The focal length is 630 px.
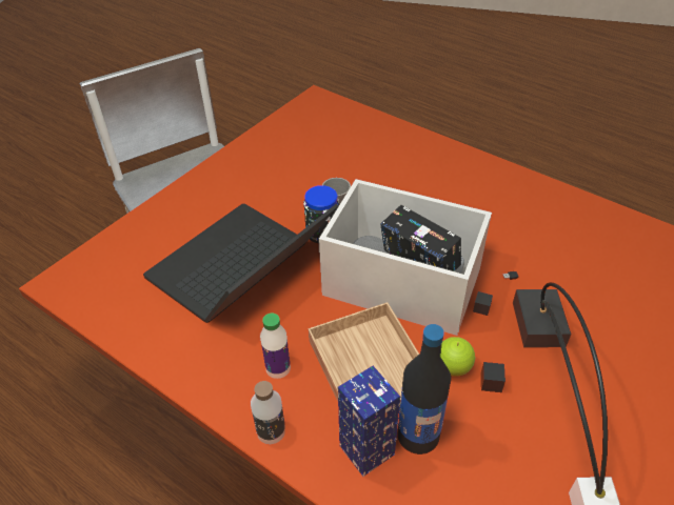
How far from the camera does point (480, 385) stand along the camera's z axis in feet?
3.95

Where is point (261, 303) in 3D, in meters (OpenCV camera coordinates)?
(-0.160, 0.109, 1.358)

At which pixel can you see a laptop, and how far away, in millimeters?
(228, 260), 1432 millimeters

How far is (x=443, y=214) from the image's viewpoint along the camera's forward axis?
133.5cm

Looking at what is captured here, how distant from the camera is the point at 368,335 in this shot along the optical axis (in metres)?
1.29

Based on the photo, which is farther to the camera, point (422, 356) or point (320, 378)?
point (320, 378)

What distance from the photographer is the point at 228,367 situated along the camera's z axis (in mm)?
1245

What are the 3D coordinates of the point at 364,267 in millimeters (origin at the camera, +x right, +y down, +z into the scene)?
(55, 30, 1256)

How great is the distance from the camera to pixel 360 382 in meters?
0.99

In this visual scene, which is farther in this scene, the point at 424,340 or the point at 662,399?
the point at 662,399

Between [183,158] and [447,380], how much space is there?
171.7 centimetres

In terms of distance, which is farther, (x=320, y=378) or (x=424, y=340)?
(x=320, y=378)

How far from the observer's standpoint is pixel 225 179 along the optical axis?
5.433 ft

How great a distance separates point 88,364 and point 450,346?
1605mm

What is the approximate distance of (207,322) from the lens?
4.335 ft

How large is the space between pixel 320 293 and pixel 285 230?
20.3 centimetres

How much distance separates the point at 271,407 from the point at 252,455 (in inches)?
4.69

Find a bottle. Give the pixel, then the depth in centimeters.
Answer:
(268, 413), 105.9 centimeters

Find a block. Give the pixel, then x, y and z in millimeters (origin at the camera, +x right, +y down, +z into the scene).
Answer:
(482, 303), at (302, 106, 1305)

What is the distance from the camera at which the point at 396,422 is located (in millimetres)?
1025
